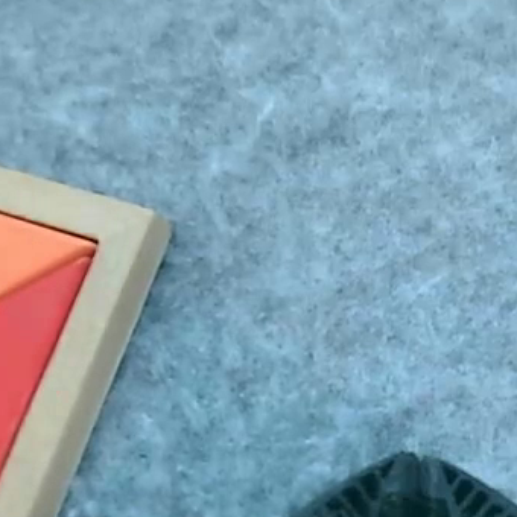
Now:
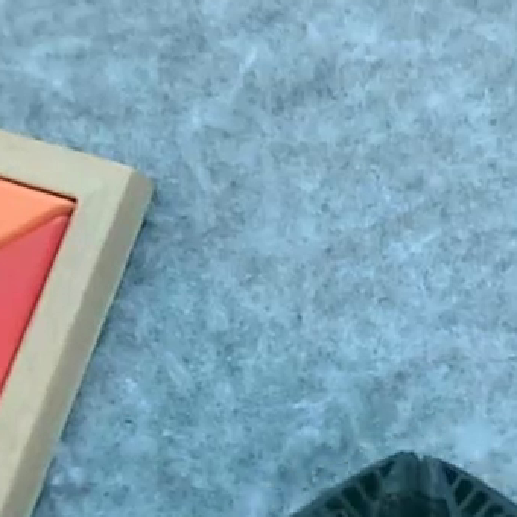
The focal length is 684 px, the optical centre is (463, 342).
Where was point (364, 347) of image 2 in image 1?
[373, 384]
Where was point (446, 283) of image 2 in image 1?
[453, 323]
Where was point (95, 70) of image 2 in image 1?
[118, 118]
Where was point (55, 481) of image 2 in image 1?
[70, 514]
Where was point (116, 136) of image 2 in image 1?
[137, 180]
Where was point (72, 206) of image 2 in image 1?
[94, 247]
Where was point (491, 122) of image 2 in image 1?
[497, 169]
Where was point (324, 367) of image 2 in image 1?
[334, 404]
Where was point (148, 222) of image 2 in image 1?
[166, 263]
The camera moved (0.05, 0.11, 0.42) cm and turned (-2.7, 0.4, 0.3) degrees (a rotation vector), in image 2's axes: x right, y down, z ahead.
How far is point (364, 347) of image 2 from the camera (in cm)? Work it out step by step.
In image 1: (373, 384)
Lens distortion: small
Without the rotation = (373, 384) rotated by (2.7, -0.4, -0.3) degrees = (368, 352)
Disparity in y = 352 - 347 = 5 px, too small to triangulate
Depth by eye ≈ 13.9 cm
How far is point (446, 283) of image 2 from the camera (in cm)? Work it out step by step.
In image 1: (453, 323)
Lens distortion: small
Without the rotation = (453, 323) rotated by (2.7, -0.4, -0.3) degrees = (448, 291)
Disparity in y = 291 - 283 = 8 px, too small to triangulate
Depth by eye ≈ 14.0 cm
